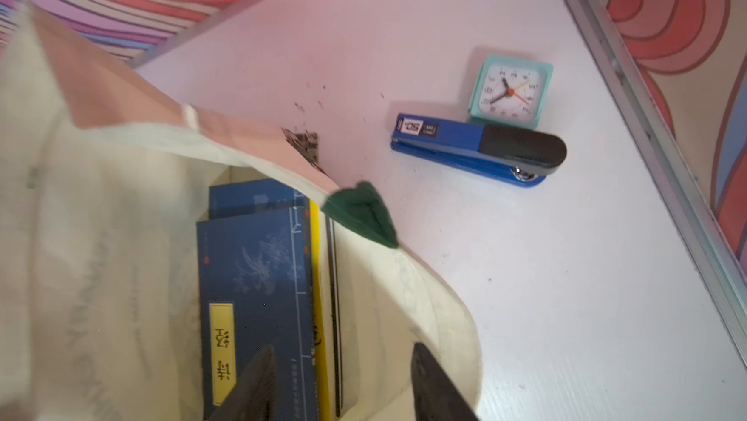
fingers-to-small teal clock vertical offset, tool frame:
Up 0.043 m.
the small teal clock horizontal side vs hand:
Right.
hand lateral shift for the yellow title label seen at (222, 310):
Left 0.117 m.
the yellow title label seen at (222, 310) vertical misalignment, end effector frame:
Down 0.116 m.
